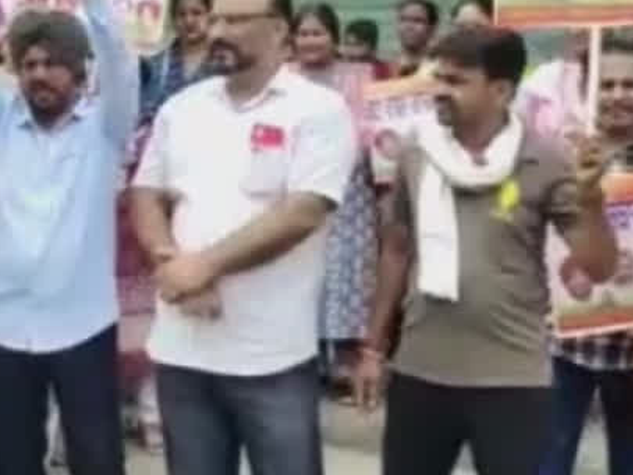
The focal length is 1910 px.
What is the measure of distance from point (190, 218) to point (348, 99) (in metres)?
2.58

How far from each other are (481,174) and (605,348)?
0.86m

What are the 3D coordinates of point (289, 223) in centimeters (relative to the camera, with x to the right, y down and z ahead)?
(-7, -3, 468)

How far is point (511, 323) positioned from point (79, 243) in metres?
1.25

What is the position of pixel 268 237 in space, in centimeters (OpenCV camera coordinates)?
(-12, 0, 467)

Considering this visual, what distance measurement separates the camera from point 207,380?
4863mm

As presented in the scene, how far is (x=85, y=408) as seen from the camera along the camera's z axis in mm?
5216

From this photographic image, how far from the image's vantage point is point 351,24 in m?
9.81

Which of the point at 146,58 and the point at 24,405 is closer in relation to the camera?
the point at 24,405

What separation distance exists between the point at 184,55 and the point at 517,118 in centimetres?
325

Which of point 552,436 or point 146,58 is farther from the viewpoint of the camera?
point 146,58

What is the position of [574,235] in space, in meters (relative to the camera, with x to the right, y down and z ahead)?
(0.61, -0.01, 4.63)

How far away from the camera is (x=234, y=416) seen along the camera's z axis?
4.89 metres

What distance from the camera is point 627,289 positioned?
5.11m

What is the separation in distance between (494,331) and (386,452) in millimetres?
466

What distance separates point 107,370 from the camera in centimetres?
528

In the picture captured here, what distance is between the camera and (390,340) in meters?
4.96

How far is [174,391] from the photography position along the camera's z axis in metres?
4.92

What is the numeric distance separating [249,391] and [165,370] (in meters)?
0.26

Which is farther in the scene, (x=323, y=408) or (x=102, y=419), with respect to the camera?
(x=323, y=408)

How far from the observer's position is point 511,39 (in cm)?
469
